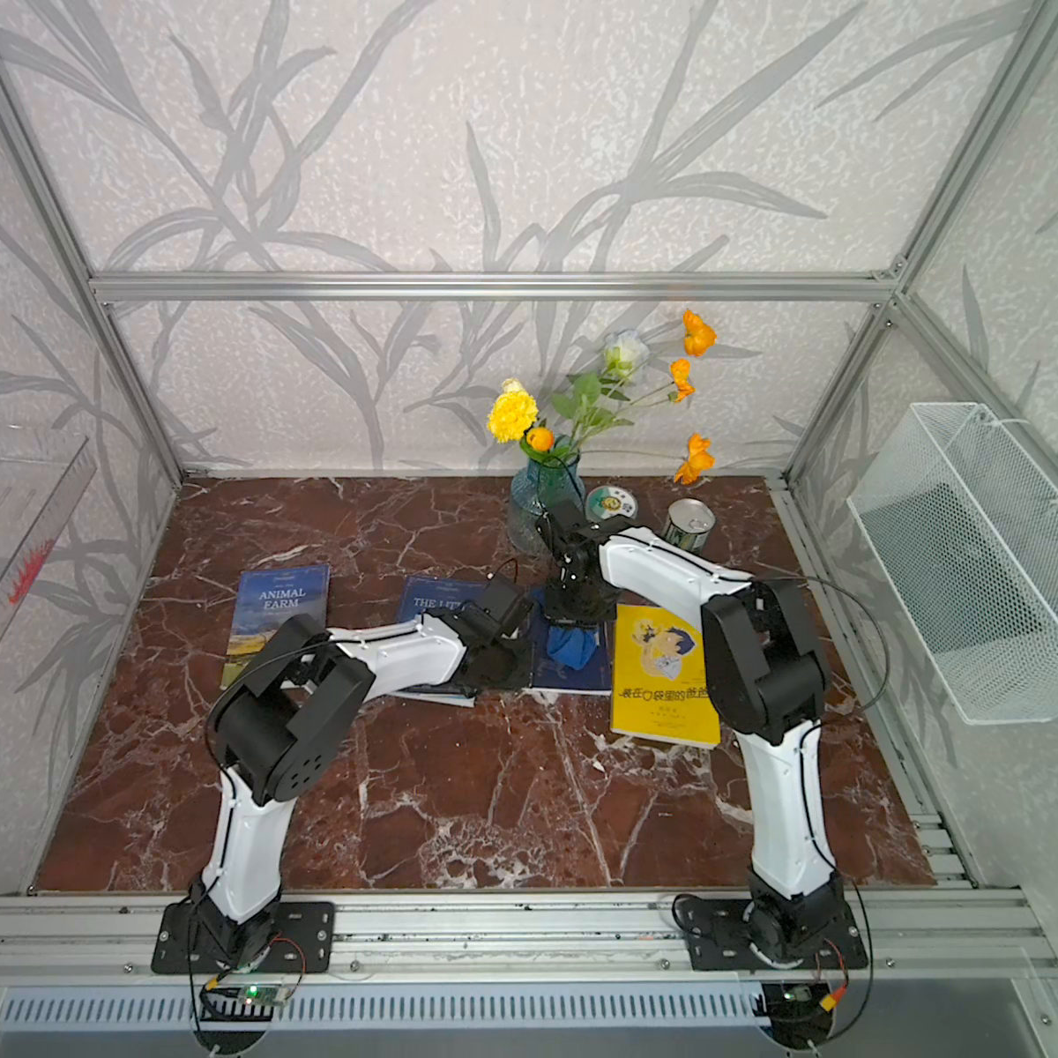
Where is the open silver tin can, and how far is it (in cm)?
(689, 517), 109.4 cm
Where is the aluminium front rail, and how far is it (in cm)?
(949, 935), 77.1 cm
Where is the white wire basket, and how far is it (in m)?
(1041, 637), 0.612 m
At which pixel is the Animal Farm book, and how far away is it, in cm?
(274, 594), 104.9 cm
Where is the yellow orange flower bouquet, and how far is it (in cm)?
(587, 401), 94.6 cm
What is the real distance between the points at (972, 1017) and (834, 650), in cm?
45.4
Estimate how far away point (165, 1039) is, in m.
0.702
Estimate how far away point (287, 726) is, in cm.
52.3
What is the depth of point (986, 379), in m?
0.825
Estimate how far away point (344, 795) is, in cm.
85.9
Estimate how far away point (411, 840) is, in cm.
82.6
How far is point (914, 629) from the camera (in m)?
0.789
